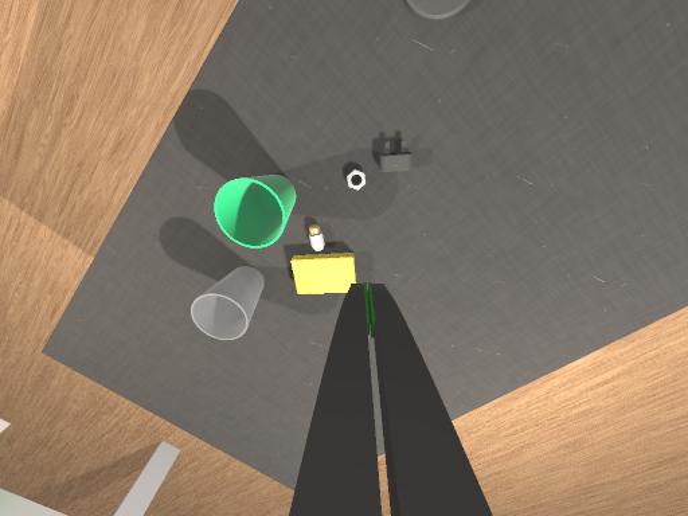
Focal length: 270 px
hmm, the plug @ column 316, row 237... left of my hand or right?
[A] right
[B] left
B
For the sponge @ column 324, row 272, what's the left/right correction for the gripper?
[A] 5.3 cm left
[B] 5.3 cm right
A
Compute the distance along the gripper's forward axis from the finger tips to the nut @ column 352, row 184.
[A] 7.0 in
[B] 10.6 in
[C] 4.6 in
B
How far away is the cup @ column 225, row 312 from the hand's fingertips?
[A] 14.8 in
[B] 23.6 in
A
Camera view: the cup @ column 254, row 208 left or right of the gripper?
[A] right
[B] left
B
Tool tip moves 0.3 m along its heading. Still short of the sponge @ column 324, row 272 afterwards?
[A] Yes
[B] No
B
